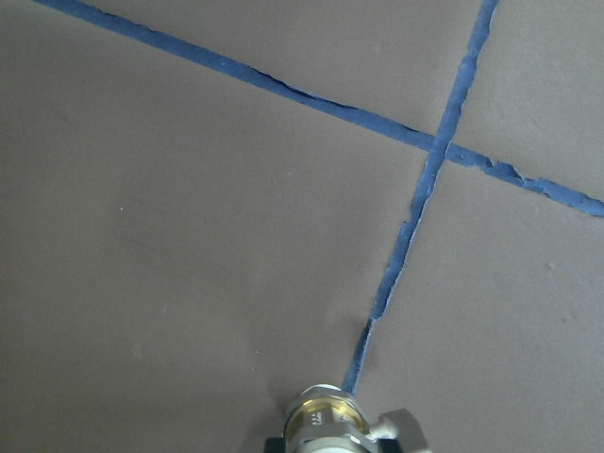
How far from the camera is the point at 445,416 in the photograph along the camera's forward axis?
24.0 cm

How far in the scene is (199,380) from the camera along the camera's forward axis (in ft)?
0.791

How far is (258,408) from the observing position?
24.0cm

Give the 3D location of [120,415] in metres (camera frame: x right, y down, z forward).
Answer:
(-0.099, 0.102, 0.239)

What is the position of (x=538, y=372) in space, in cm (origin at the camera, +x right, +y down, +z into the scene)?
(13.1, 7.9, 24.3)

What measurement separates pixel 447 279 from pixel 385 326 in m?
0.044

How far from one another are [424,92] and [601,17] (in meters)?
0.120

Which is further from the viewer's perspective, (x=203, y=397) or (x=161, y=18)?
(x=161, y=18)

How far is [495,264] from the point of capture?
24.8cm

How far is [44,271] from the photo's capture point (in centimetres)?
24.7

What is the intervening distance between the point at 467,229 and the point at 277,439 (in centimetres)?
15.2

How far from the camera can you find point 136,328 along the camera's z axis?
0.800 ft

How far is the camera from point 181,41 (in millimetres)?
260

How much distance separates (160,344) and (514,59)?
10.35 inches

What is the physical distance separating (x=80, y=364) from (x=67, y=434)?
3.8cm

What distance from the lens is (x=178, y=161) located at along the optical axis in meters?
0.253

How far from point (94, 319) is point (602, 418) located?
0.287m

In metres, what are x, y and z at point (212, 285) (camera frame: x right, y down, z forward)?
(-0.050, 0.032, 0.246)

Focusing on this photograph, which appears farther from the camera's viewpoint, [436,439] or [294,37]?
[294,37]

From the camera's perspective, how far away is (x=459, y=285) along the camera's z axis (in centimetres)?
24.7
